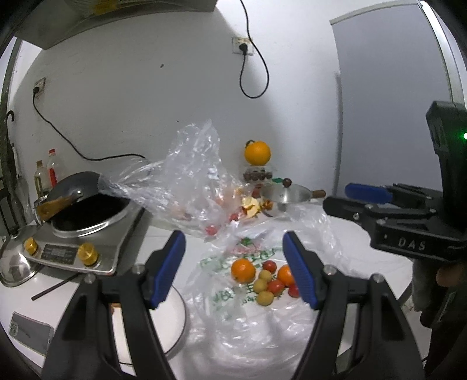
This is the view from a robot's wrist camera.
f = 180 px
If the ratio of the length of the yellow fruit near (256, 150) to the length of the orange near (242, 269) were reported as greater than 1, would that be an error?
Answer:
No
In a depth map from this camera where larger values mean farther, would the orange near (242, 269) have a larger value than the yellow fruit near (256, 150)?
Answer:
No
